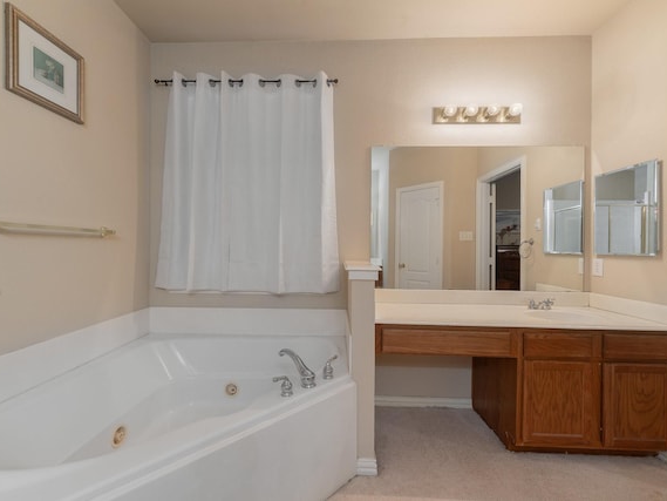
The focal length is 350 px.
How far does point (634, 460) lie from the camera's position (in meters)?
1.91

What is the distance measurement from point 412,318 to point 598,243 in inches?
55.1

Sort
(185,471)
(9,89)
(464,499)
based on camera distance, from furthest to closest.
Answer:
1. (464,499)
2. (9,89)
3. (185,471)

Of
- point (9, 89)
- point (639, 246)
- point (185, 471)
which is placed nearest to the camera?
point (185, 471)

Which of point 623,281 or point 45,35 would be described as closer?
point 45,35

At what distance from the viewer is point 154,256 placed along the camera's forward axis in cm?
239

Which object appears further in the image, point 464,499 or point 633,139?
point 633,139

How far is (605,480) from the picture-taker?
176 centimetres

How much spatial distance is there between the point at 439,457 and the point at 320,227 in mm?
1481

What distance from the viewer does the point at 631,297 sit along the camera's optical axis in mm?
2084

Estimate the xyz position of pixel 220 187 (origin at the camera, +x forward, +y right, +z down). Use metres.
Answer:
(2.27, -0.74, -0.41)

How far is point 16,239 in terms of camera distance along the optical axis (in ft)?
4.58

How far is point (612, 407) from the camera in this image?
6.09 ft

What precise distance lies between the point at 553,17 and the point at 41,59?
274 centimetres

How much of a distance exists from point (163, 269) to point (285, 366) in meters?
1.03

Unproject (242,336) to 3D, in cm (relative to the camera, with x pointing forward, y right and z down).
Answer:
(233, -62, 58)

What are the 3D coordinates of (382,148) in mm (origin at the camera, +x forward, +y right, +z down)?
(2386, 332, -693)

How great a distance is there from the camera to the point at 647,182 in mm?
1961

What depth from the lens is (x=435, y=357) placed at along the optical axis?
251 cm

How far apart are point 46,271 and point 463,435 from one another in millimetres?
2399

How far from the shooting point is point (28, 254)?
1451 millimetres

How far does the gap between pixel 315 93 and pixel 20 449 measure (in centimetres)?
228
